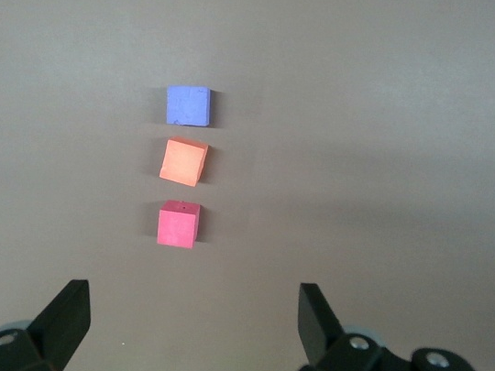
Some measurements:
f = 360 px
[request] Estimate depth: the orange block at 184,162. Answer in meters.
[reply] It's 0.564 meters away.
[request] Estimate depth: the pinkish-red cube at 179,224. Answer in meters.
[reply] It's 0.580 meters away.
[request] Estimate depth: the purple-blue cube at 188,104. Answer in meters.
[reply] It's 0.546 meters away.
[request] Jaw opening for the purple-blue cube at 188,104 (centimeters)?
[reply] roughly 6.8 centimeters
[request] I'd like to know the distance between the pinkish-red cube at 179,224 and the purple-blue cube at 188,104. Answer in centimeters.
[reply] 19.4 centimeters or so.
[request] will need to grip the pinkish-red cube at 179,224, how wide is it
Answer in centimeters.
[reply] Somewhere near 6.8 centimeters.
